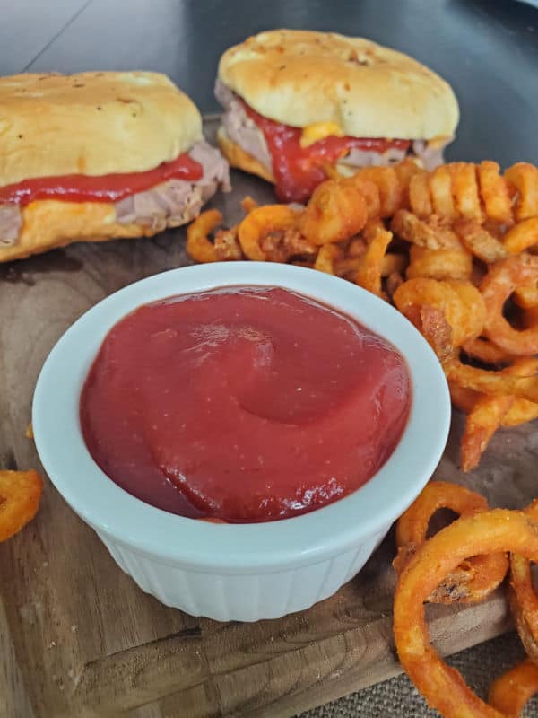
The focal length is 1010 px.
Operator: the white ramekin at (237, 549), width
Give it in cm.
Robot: My estimate is 8.6 centimeters.
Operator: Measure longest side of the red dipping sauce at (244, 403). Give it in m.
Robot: close to 0.073 meters
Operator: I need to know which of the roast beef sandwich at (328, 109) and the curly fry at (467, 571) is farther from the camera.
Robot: It would be the roast beef sandwich.
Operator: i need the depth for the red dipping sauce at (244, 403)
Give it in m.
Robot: About 0.225 meters.
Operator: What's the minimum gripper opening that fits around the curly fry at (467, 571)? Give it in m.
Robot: It measures about 0.029 meters.
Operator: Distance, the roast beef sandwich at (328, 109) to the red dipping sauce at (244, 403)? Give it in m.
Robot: Roughly 0.163 meters in a straight line.
